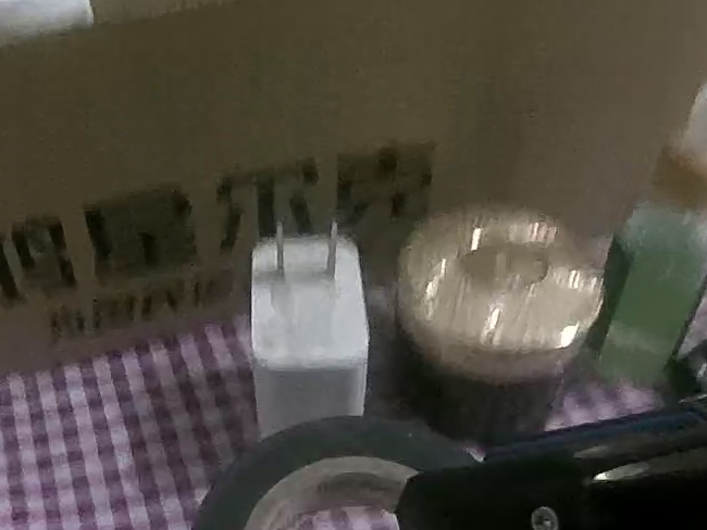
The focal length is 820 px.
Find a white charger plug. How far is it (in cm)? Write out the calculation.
Pixel: (307, 333)
Edges: (250, 330), (368, 330)
Span in pixels = 368 − 250 = 118 px
True span ≈ 2.8 cm
Depth = focal length × true span / span in pixels = 820 × 2.8 / 118 = 19.5 cm
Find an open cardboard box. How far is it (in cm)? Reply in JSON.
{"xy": [357, 84], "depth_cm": 20.9}
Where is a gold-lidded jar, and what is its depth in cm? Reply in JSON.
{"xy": [496, 312], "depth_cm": 20.8}
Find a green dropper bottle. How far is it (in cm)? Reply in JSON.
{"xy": [664, 267], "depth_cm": 21.7}
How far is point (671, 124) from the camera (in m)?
0.26
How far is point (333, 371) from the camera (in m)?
0.19
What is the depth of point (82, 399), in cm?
23.6
